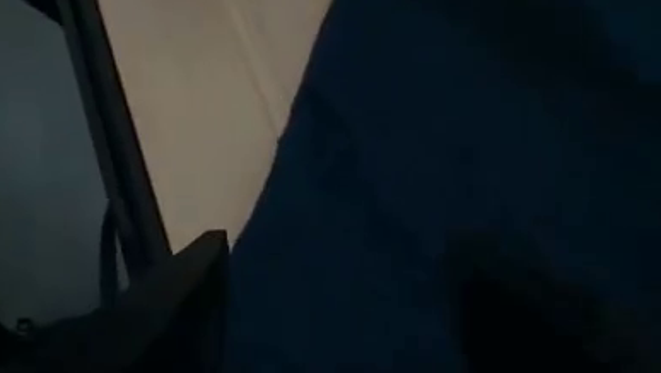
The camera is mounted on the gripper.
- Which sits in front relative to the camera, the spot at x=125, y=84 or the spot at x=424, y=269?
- the spot at x=424, y=269
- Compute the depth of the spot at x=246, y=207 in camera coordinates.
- about 21.1 centimeters
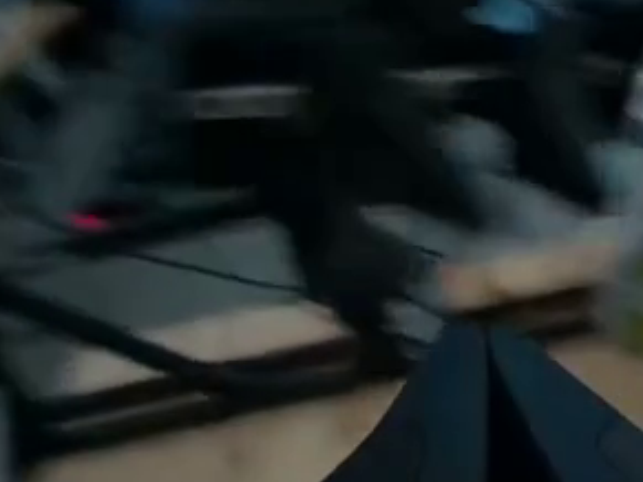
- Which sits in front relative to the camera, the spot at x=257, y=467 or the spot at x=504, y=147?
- the spot at x=504, y=147
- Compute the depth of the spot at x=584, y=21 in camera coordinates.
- about 26.4 centimeters
